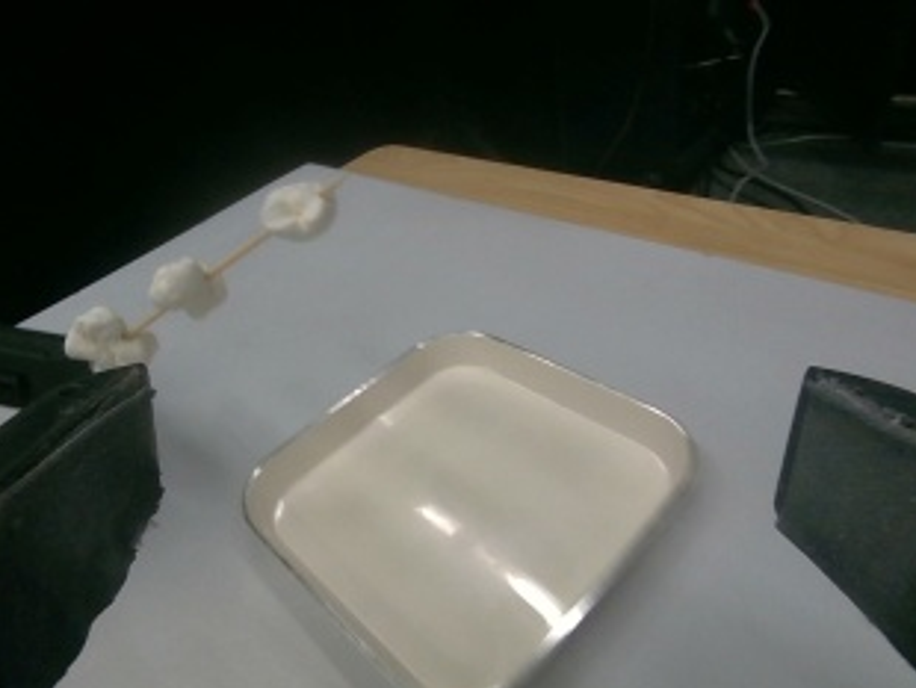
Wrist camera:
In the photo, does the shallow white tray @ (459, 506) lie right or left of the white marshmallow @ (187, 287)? right
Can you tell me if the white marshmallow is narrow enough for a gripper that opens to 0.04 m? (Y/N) Y
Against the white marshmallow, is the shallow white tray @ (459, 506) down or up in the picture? down
